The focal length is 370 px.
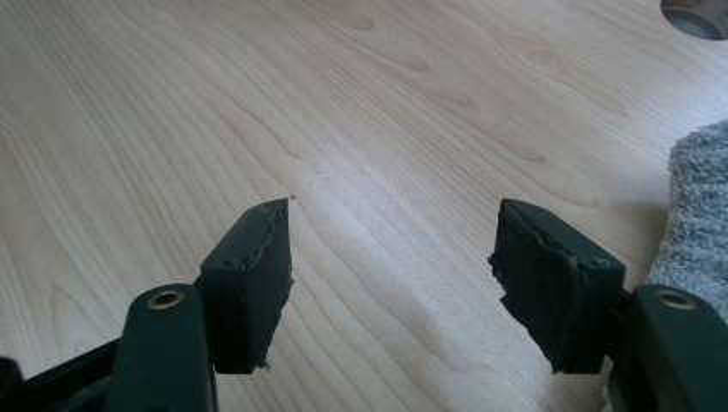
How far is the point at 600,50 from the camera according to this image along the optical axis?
8.79 inches

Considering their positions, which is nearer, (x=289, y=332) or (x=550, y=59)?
(x=289, y=332)

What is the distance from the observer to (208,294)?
6.5 cm

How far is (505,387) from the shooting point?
149 mm

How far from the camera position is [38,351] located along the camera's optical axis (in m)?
0.161

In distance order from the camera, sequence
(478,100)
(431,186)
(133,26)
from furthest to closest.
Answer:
1. (133,26)
2. (478,100)
3. (431,186)

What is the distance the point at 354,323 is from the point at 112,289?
113 mm

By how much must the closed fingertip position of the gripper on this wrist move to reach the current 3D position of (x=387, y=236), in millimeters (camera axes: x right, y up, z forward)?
(3, -6, 65)

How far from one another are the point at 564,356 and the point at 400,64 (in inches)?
7.47

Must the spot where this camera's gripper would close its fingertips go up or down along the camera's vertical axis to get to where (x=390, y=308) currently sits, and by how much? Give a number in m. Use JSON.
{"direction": "down", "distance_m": 0.036}

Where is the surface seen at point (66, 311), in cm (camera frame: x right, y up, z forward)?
(-13.4, -4.7, 16.7)

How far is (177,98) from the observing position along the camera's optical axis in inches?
8.57

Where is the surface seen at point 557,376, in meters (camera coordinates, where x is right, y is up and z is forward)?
(0.079, -0.069, 0.150)

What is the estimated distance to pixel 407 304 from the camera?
16.4 centimetres

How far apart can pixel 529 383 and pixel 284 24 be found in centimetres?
24.2

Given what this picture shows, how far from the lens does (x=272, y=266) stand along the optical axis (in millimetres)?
80

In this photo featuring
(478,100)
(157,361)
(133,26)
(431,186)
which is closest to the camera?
(157,361)

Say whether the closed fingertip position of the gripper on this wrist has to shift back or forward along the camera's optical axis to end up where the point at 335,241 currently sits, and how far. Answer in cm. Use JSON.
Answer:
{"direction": "forward", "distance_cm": 6.5}

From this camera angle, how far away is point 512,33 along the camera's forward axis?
232 mm

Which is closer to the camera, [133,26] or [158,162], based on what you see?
[158,162]

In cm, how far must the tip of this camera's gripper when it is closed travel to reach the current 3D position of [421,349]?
7.0

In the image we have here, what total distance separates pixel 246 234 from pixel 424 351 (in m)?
0.107

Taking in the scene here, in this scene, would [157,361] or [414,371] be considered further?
[414,371]

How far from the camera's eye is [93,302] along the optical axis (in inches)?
6.64

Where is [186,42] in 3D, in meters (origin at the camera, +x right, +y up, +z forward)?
(-0.113, 0.106, 0.237)

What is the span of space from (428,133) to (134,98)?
173 mm

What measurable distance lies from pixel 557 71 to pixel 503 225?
168 millimetres
